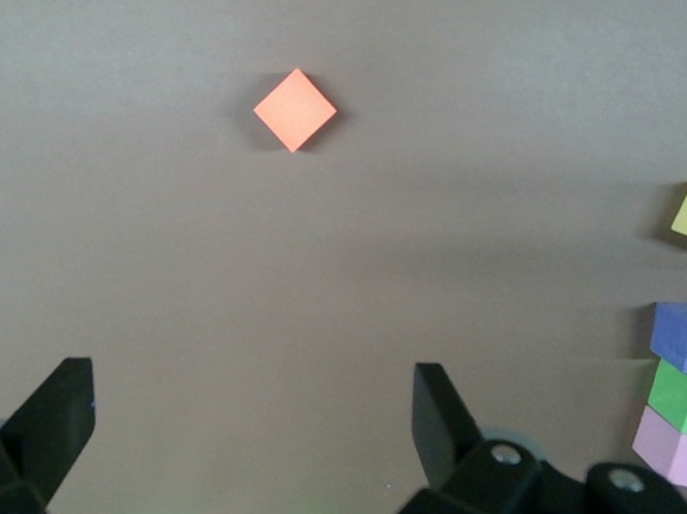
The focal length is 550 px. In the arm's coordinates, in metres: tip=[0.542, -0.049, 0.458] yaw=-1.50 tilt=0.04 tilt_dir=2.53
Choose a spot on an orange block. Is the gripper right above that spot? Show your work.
Orange block: pixel (294, 110)
Where the gripper would land: (288, 193)
Gap right in the picture ≈ 0.009 m
Gap up in the picture ≈ 0.093 m
Picture right, in the arm's axes = (cos(yaw), sin(yaw)) = (cos(-1.50), sin(-1.50)) = (0.071, -0.997)
Picture up, in the arm's axes = (-sin(yaw), cos(yaw)) = (0.997, 0.071)
Move = gap right * picture right + gap up * picture up = 0.009 * (0.071, -0.997) + 0.093 * (0.997, 0.071) = (0.093, -0.002) m
Goal = tip + move = (0.542, -0.049) + (0.093, -0.002) = (0.635, -0.051) m
Length of the move = sqrt(0.093^2 + (-0.002)^2) = 0.093 m
Lined up (within 0.02 m)? 0.093 >= 0.02, so no
